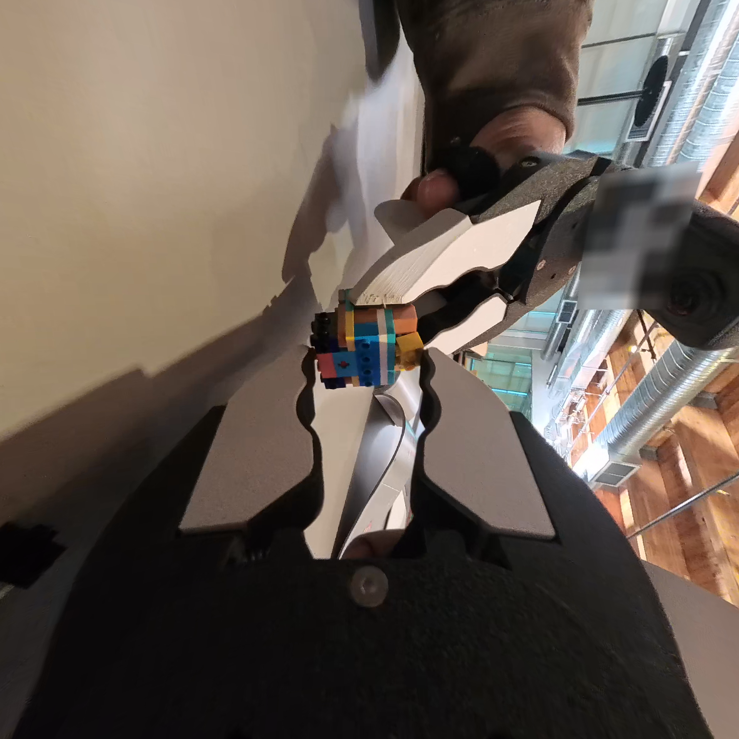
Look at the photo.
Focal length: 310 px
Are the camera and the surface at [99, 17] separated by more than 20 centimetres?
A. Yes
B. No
B

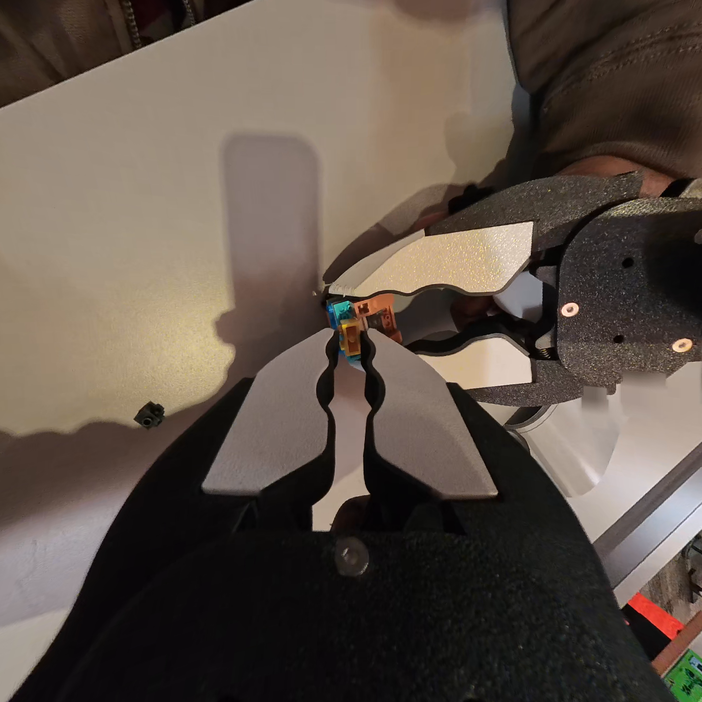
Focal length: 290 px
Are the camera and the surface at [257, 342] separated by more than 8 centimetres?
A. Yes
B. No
A

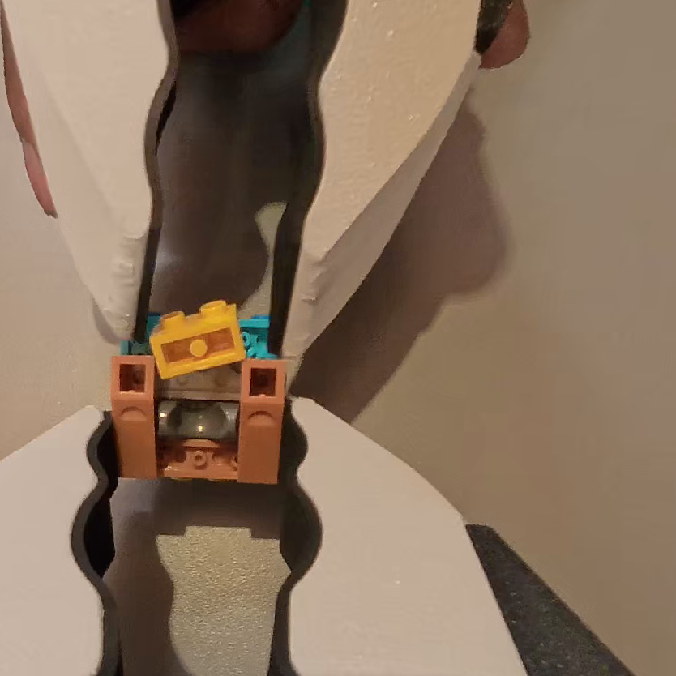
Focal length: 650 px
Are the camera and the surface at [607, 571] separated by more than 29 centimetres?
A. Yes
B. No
B

